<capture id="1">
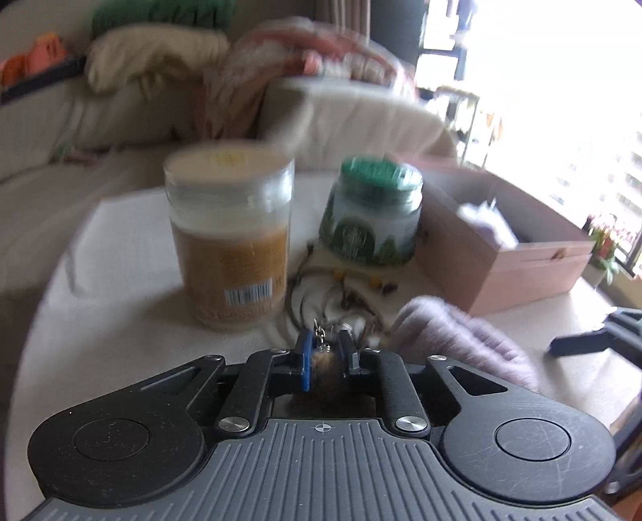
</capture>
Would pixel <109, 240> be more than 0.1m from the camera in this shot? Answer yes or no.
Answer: Yes
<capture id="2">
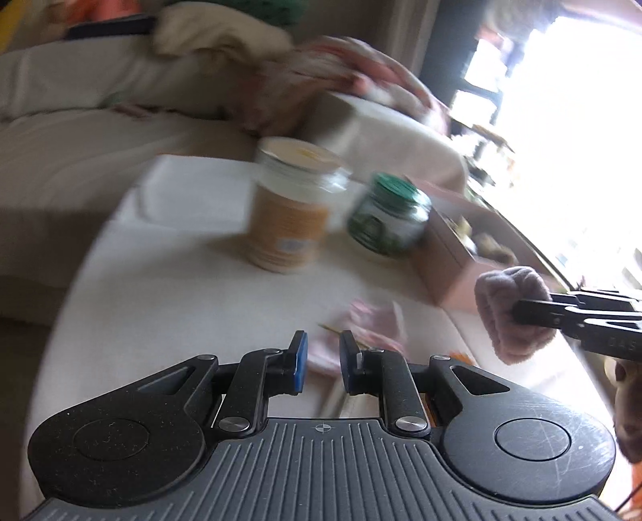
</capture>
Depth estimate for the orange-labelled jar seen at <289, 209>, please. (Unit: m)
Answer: 0.232
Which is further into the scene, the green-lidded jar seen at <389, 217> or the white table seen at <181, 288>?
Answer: green-lidded jar
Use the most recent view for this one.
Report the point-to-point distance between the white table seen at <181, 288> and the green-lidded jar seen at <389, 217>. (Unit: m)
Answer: 0.209
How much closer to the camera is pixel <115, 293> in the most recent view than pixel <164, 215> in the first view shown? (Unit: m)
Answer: 0.097
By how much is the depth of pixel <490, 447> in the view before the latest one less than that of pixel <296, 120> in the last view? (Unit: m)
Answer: 0.614
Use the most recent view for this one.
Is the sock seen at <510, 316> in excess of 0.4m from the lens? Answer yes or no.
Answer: No
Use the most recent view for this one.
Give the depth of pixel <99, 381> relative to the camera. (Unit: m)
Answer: 0.135
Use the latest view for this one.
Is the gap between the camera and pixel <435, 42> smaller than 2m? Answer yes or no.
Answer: Yes
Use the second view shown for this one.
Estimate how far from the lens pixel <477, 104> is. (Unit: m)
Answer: 2.475
